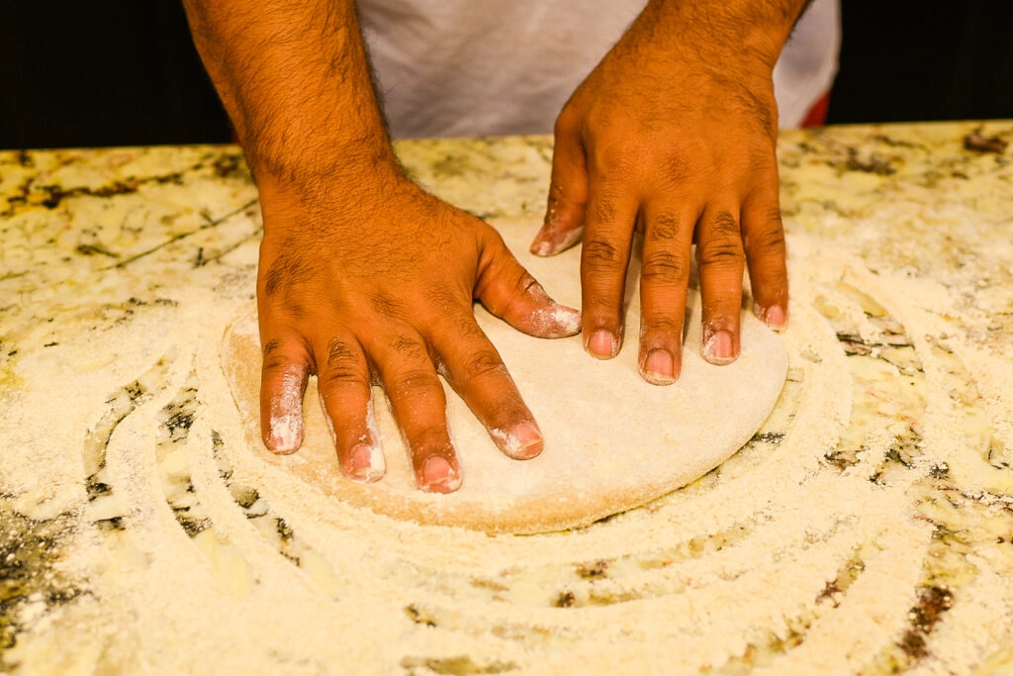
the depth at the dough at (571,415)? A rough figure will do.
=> Close to 49 centimetres.
